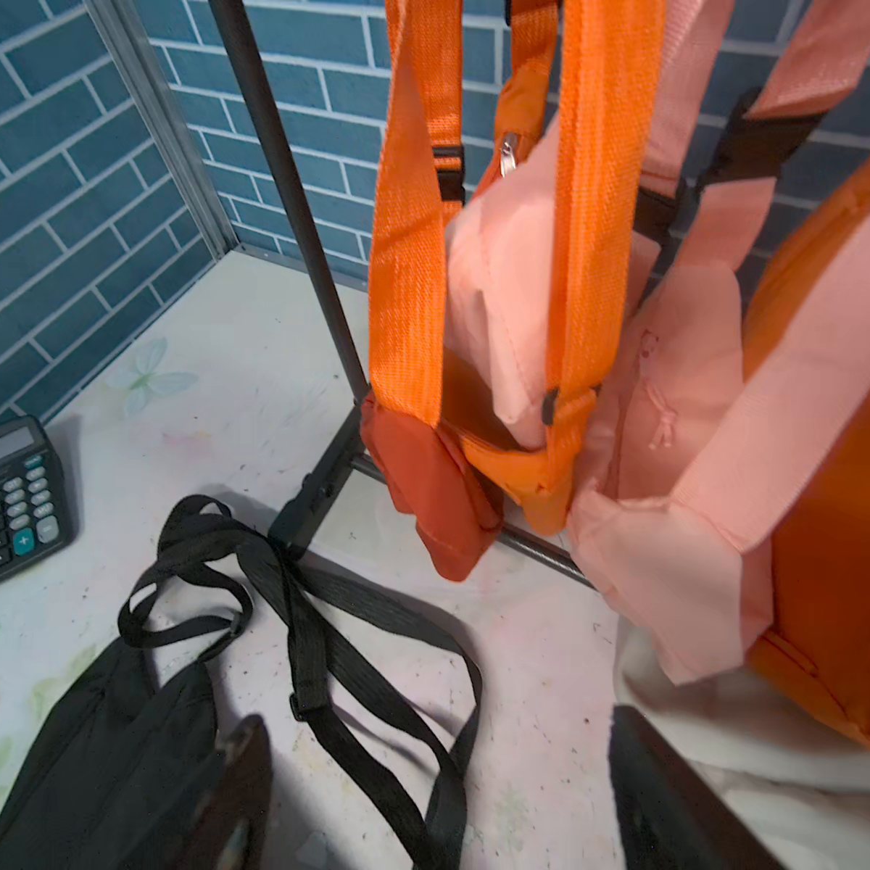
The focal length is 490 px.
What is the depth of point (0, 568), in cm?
44.0
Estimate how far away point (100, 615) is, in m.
0.424
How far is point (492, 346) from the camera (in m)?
0.220
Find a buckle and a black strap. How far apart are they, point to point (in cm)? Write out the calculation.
Buckle: at (755, 146), depth ≈ 24.3 cm
Black strap: at (199, 539), depth ≈ 38.6 cm
Difference in the image plane ≈ 40.0 cm
Depth difference = 38.6 - 24.3 = 14.3 cm
Total distance = sqrt(difference in the image plane^2 + depth difference^2) = sqrt(40.0^2 + 14.3^2) = 42.5 cm
